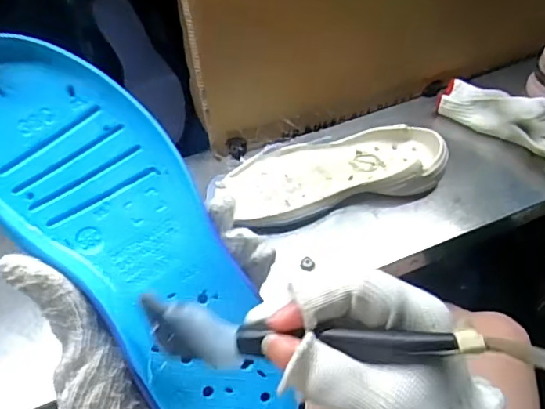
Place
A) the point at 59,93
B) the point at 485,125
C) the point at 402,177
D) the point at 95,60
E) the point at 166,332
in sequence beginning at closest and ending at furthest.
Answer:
the point at 166,332 → the point at 59,93 → the point at 402,177 → the point at 485,125 → the point at 95,60

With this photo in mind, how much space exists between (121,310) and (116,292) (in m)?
0.011

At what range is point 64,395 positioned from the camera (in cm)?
28.1

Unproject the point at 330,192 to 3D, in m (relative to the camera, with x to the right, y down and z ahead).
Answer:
(0.068, -0.014, 0.633)

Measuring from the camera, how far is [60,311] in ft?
0.906

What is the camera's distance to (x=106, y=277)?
293mm

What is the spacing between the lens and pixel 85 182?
0.304 m

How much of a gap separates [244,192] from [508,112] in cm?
35.2

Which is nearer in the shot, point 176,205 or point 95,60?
point 176,205

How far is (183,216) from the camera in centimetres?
30.9

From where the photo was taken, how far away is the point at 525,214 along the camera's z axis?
0.656 metres

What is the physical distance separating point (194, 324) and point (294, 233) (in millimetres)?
364

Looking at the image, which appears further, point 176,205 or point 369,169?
point 369,169

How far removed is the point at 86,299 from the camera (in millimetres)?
281

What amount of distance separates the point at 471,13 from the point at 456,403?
24.05 inches

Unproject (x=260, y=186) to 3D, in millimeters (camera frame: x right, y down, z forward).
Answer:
(-14, -21, 641)

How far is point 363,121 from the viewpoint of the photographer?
0.718m

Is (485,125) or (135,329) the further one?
(485,125)

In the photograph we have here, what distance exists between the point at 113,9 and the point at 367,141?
1.410 ft

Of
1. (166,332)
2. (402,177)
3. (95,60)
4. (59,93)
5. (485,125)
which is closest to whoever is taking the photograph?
(166,332)

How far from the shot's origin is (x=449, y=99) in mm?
707

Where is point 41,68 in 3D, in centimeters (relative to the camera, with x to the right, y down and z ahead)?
(-12.5, -7.4, 29.8)

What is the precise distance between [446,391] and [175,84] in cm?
64.5
